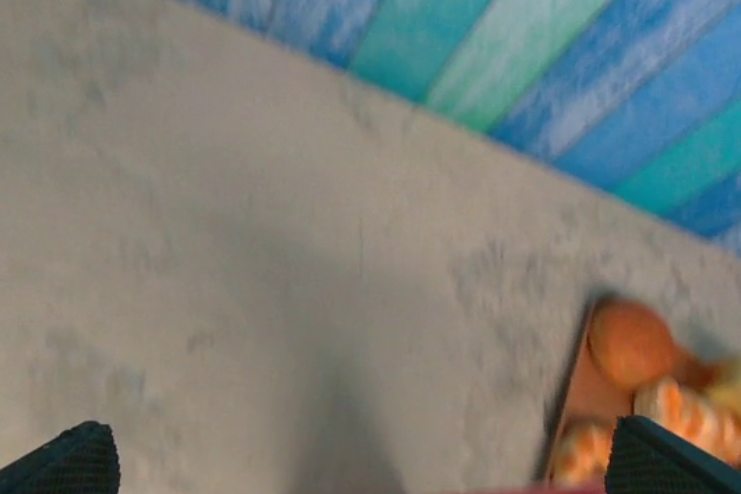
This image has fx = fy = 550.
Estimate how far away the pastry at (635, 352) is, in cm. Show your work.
Physical size ≈ 8.6 cm
Endpoints: (611, 302), (649, 381)
Size in the image = sqrt((649 - 611)^2 + (381 - 302)^2) = 88 px
Distance from the camera = focal length * physical size / size in the image = 550 * 8.6 / 88 = 53.8 cm
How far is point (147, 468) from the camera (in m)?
0.364
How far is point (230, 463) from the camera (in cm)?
38.6
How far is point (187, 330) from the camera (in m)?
0.413
